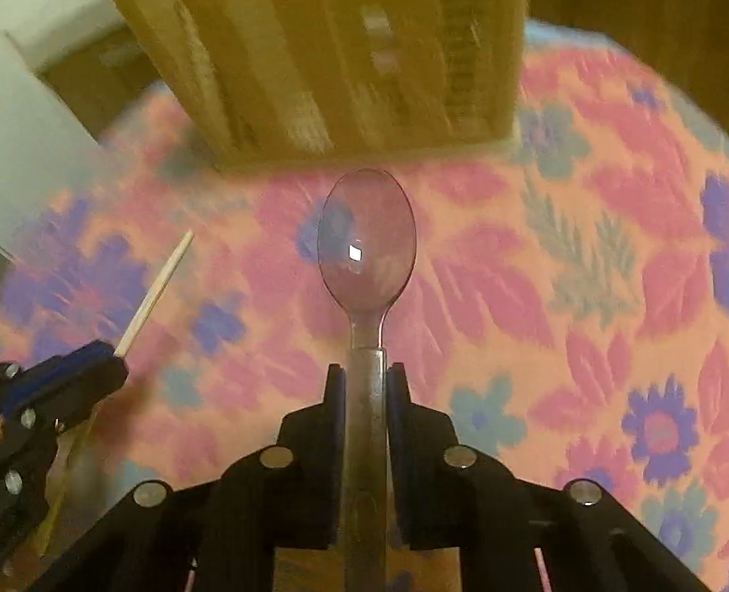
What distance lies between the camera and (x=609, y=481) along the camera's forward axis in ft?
0.431

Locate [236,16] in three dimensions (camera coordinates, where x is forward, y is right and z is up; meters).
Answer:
(0.138, -0.055, 0.118)

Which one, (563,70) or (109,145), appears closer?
(563,70)

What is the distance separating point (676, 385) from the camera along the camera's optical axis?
139 mm

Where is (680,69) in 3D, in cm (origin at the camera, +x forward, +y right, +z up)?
(31.6, 37.5, 26.4)

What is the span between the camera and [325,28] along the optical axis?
14.4 centimetres

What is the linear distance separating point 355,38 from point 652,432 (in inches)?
8.28

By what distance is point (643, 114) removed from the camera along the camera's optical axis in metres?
0.202

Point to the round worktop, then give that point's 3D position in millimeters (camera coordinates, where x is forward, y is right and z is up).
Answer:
(668, 315), at (152, 142, -10)

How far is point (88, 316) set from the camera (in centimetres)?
21.9

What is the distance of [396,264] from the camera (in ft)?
0.468

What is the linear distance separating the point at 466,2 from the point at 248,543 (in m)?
0.183

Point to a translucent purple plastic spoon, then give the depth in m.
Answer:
(367,247), 0.144 m

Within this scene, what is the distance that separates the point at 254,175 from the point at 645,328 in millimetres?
230

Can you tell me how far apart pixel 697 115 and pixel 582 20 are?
194 mm

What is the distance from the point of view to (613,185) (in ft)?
0.610

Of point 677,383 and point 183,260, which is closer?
point 677,383

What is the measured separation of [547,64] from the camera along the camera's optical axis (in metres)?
0.235

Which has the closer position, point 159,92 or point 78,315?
point 78,315
